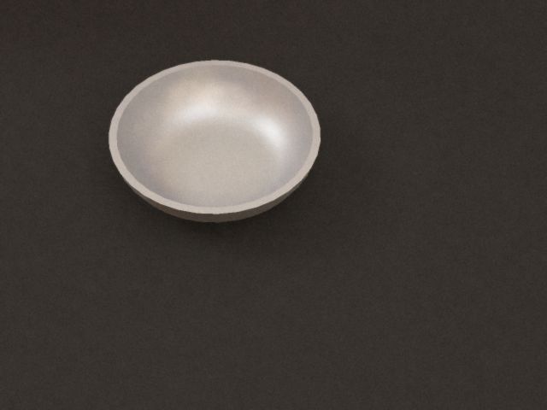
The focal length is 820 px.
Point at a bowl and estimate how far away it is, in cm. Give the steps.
Location: (214, 140)
Endpoints: (109, 141), (320, 141)
Apparent size = 320 − 109 = 211 px
Actual size ≈ 8.1 cm
Depth = focal length × actual size ÷ apparent size = 820 × 8.1 ÷ 211 = 31.5 cm
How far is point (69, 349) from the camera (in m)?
0.287
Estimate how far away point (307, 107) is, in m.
0.332
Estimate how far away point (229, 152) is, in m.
0.342
